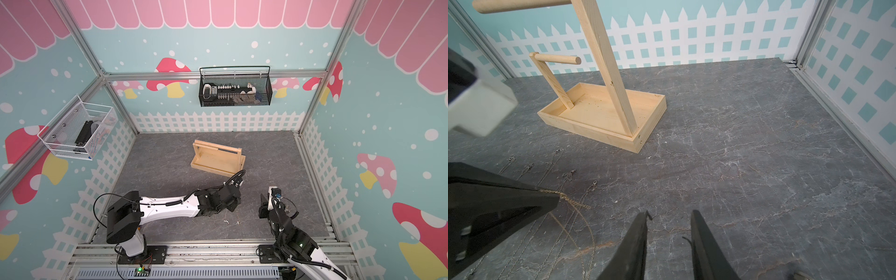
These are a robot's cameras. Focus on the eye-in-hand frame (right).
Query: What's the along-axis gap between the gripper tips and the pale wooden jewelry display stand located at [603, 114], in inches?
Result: 13.7 inches
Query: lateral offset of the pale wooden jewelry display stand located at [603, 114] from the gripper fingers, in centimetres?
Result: 18.3 centimetres left
